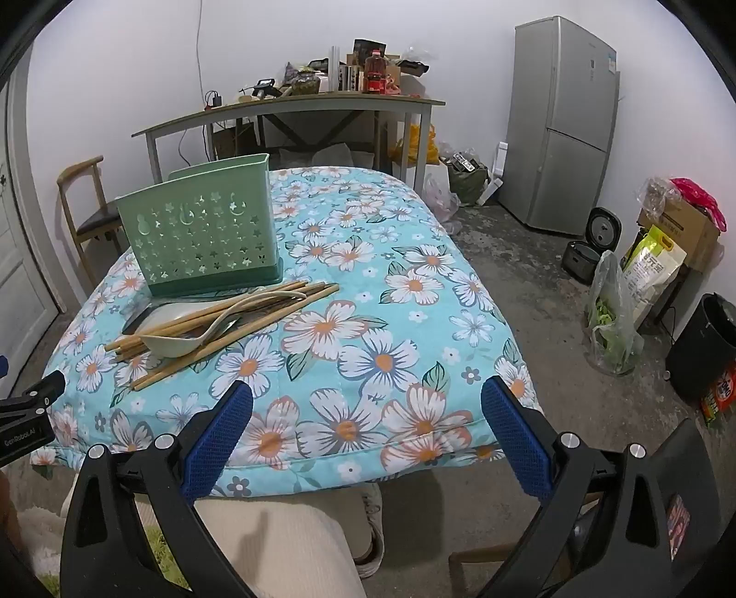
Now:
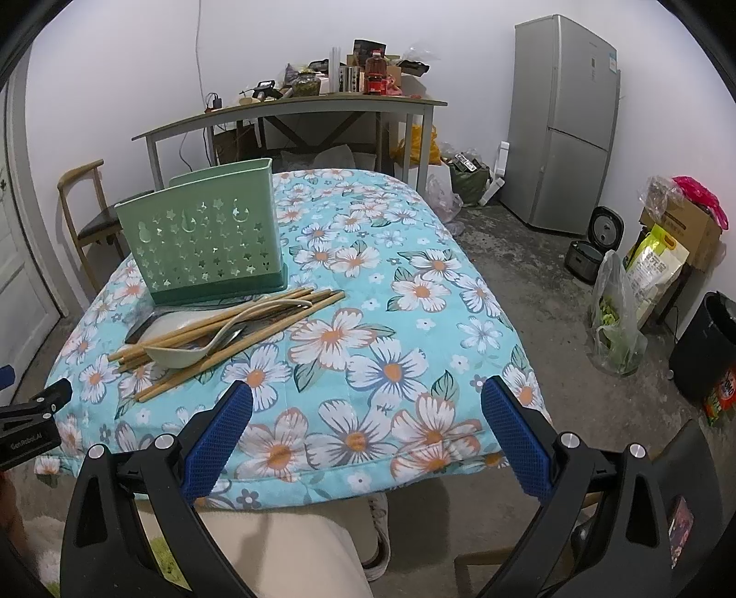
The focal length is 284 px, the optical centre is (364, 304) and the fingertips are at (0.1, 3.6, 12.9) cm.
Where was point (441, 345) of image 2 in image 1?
[433, 337]
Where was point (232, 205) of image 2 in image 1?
[229, 199]
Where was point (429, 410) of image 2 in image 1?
[420, 400]
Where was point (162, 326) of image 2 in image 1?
[158, 317]
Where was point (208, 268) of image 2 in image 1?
[205, 260]
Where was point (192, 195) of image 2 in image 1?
[190, 188]
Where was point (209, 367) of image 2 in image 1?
[203, 356]
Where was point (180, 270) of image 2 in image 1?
[177, 263]
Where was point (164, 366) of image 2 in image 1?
[160, 355]
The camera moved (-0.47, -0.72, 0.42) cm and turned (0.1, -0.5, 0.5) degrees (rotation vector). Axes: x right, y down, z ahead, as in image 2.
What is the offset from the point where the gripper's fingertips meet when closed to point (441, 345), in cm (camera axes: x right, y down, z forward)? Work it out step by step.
In image 1: (433, 337)
Lens distortion: small
Corrected for the turn = (433, 337) rotated by (-0.1, 0.5, -0.5) degrees = (436, 337)
Disparity in y = 337 - 345 = -8 px, too small to triangulate
Estimated depth ≈ 25.1 cm
Right of the camera ≈ 7.0 cm
Down from the camera ≈ 3.8 cm
Offset = (right, down, depth) - fingertips = (7.0, 3.8, 25.1) - (0.1, 3.6, 12.9) = (6.9, 0.2, 12.2) cm
Would closing now pinch that exact spot? no
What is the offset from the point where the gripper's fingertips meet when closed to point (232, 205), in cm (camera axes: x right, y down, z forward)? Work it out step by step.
In image 1: (229, 199)
Lens distortion: too large to triangulate
Estimated depth ≈ 24.3 cm
Right of the camera ≈ -12.9 cm
Down from the camera ≈ -9.6 cm
Offset = (right, down, depth) - fingertips = (-12.9, -9.6, 24.3) - (0.1, 3.6, 12.9) = (-13.0, -13.2, 11.4) cm
Would closing now pinch that exact spot? no
